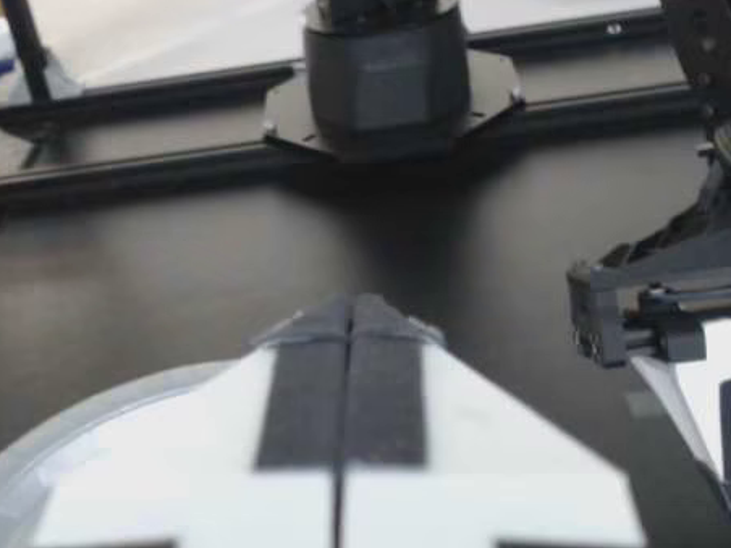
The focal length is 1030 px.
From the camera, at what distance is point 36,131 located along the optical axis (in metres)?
0.939

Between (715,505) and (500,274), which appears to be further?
(500,274)

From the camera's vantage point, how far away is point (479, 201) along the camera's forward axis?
70.8cm

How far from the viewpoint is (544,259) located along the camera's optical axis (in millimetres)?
629

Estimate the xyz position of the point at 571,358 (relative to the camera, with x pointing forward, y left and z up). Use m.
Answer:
(0.538, -0.107, -0.044)

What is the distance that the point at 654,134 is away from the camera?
764 millimetres

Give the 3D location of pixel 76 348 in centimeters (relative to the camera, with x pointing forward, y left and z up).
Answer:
(61.2, 17.3, -4.5)

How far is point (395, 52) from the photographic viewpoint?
0.760 meters

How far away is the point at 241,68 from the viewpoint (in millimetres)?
965

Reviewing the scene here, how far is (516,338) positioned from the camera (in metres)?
0.561

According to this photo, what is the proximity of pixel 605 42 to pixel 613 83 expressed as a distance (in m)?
0.100

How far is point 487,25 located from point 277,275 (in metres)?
0.494

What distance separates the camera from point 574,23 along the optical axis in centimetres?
96.0

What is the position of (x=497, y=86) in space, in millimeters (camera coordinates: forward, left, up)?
(823, -103, 147)

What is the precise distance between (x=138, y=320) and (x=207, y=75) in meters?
0.393

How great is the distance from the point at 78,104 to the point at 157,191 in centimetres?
20.5

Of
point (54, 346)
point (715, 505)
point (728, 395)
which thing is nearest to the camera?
point (728, 395)

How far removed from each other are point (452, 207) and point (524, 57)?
29.2cm

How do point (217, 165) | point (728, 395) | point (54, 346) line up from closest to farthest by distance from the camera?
point (728, 395)
point (54, 346)
point (217, 165)

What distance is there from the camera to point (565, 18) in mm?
1038

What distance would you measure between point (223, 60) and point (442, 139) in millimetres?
362

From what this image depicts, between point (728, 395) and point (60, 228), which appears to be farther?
point (60, 228)
